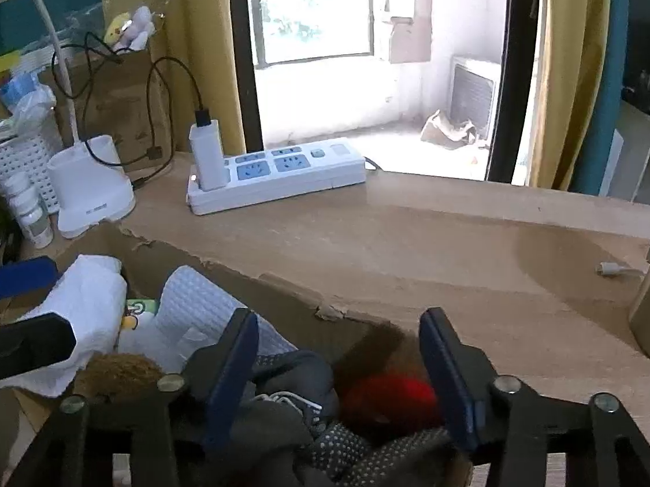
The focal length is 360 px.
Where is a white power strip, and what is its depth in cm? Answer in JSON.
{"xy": [322, 164], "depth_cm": 36.6}
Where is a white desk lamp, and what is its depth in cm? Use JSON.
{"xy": [91, 190], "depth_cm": 34.3}
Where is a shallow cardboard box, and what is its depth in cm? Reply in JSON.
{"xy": [360, 347], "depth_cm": 15.5}
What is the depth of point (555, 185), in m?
0.834
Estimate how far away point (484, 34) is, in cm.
201.1
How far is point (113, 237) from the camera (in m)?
0.222
